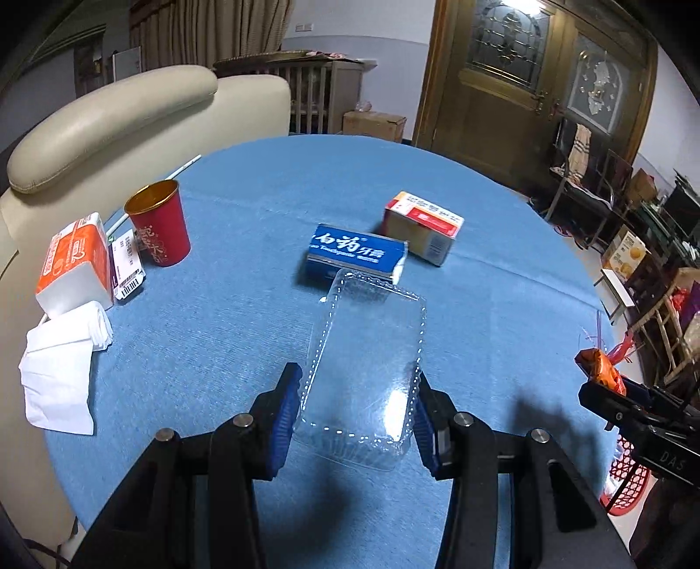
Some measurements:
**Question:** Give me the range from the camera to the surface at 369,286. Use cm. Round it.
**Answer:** 11 centimeters

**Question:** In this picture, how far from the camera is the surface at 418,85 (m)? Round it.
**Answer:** 1.73 meters

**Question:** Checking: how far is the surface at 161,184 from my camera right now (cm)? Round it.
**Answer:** 24 centimeters

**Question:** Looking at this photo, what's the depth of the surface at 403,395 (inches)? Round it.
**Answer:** 4 inches

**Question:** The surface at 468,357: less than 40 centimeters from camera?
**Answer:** yes

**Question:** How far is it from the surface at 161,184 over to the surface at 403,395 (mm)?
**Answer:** 331 millimeters

